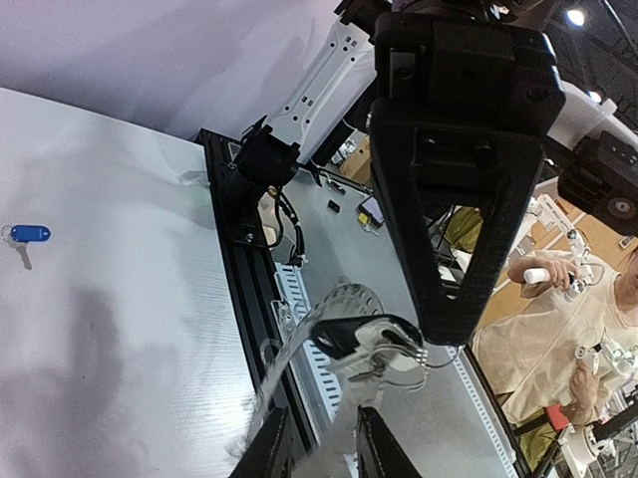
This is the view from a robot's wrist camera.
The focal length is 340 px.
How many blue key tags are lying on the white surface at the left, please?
One blue tag.
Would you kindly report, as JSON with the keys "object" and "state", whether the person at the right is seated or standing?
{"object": "person", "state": "seated"}
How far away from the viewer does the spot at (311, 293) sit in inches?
20.9 inches.
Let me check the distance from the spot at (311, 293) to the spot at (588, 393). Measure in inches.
31.6 inches.
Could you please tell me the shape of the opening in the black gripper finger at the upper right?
The opening is roughly triangular, narrowing towards the fingertip.
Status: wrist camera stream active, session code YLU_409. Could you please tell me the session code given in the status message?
The session code is YLU_409.
